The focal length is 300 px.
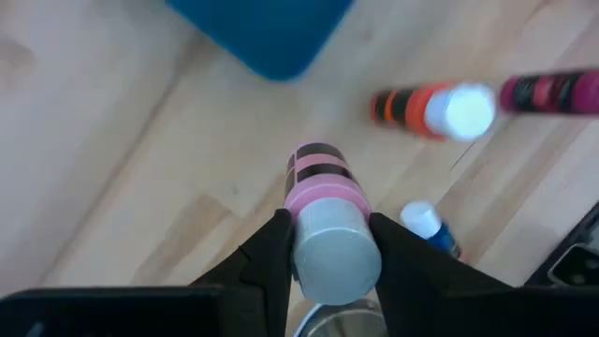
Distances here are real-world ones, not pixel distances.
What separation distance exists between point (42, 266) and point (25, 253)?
0.01 meters

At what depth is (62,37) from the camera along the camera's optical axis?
20.3cm

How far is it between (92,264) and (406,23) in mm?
313

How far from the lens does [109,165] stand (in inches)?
8.86

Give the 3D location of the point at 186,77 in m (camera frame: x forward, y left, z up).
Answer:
(0.220, 0.084, 0.069)

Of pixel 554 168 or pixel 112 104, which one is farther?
pixel 554 168

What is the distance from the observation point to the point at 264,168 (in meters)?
0.24

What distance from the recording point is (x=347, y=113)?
9.58 inches

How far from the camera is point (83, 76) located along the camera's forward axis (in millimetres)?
210

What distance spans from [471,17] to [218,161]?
232mm

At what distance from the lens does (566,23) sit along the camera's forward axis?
253mm

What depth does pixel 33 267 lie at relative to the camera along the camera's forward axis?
0.766 ft

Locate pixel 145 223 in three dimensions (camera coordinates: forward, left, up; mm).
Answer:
(239, 124, -41)

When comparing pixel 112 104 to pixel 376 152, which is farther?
pixel 376 152

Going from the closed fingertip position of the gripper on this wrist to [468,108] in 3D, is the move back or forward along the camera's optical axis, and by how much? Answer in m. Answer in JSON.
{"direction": "forward", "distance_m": 0.041}

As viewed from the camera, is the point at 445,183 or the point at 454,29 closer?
the point at 454,29

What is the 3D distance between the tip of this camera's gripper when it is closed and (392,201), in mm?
172

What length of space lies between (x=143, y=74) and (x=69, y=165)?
8.7 centimetres

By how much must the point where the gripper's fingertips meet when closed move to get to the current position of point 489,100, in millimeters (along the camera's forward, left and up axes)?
(42, -84, 55)

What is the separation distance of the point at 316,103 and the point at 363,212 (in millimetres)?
151

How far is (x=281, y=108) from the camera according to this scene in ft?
0.77

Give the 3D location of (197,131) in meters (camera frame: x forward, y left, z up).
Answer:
(0.229, 0.080, 0.030)

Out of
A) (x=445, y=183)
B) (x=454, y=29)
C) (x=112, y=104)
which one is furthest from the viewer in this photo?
(x=445, y=183)

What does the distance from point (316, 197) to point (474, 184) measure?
0.23 m

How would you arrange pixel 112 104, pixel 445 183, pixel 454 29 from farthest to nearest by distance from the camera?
pixel 445 183
pixel 454 29
pixel 112 104

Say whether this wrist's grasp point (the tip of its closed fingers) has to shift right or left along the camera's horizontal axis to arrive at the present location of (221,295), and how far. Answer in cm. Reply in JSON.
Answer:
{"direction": "left", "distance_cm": 2.0}

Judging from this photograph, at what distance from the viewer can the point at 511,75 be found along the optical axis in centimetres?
25.7
